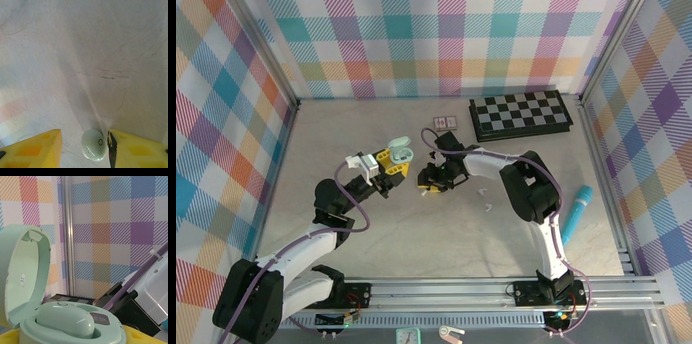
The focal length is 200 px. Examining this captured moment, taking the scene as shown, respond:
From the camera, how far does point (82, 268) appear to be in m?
0.947

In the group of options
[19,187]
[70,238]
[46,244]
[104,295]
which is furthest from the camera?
[70,238]

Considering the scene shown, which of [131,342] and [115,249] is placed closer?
[131,342]

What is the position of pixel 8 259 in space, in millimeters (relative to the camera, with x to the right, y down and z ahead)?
(-24, 0, 60)

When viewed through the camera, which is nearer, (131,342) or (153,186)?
(131,342)

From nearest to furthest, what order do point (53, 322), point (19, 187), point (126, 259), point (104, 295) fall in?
point (53, 322), point (104, 295), point (19, 187), point (126, 259)

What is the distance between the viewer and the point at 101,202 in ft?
2.756

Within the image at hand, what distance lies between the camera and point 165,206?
0.719 metres

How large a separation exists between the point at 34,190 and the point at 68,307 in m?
0.763

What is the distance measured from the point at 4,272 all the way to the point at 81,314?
0.028m

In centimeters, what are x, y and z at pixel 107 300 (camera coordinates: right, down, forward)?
(3.1, 5.5, 26.8)

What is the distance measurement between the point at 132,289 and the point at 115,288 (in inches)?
1.45

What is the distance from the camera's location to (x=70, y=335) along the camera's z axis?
61 millimetres

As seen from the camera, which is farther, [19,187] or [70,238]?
[70,238]

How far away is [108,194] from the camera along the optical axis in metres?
0.817

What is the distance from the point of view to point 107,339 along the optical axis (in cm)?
6.2

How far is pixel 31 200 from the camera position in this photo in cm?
74.1

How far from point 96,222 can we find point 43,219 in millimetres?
227

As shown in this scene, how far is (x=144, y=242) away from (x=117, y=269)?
0.532ft

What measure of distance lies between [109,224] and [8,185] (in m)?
0.421

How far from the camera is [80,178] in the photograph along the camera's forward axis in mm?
867

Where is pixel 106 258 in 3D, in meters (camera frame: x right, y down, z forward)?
(0.097, -0.005, 0.875)

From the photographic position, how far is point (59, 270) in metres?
0.924
